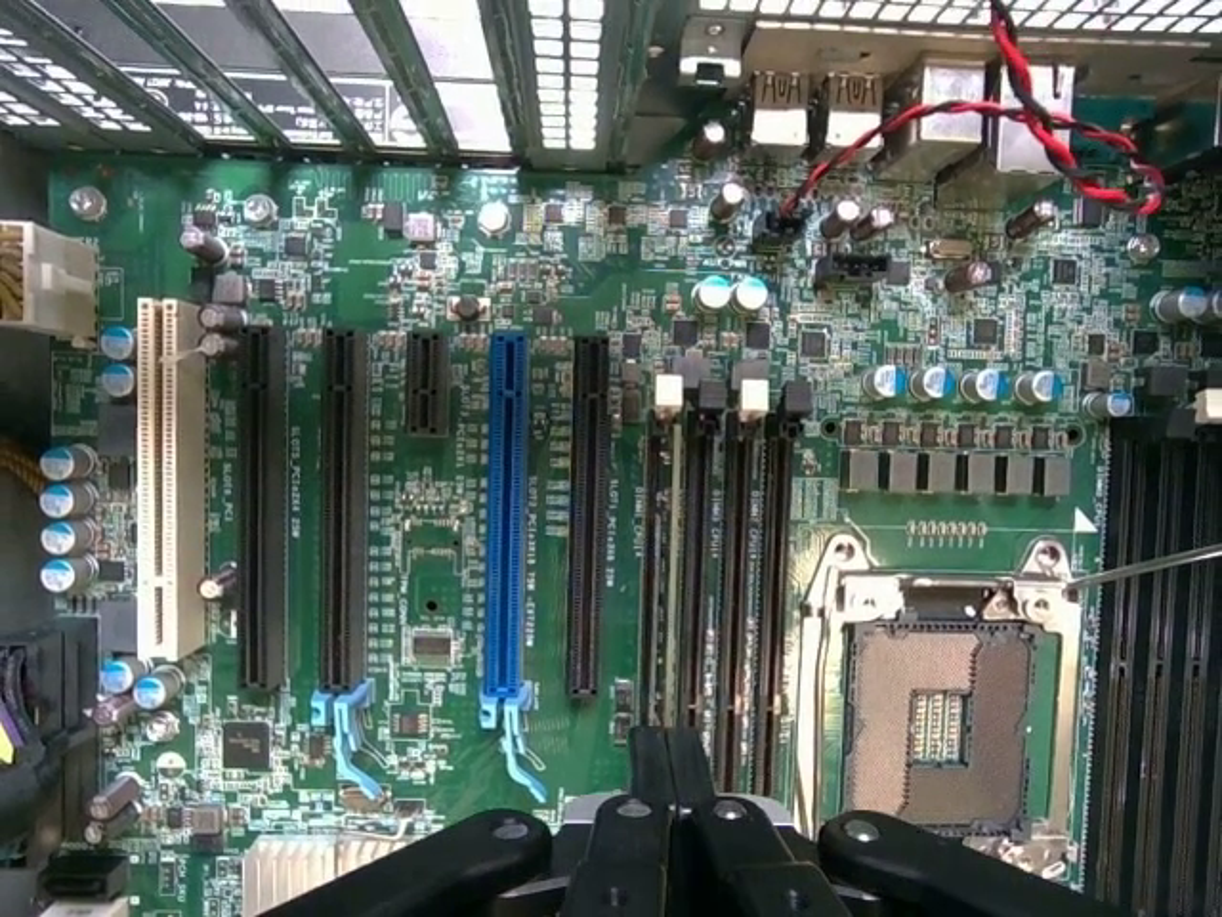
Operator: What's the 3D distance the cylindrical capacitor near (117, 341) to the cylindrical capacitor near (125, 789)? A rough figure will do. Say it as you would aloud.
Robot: Five inches
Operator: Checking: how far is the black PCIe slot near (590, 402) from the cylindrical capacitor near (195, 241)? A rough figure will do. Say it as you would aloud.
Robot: Four inches
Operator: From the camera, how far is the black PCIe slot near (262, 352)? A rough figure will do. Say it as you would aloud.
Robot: Seven inches
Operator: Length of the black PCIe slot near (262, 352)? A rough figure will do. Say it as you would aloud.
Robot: Four inches
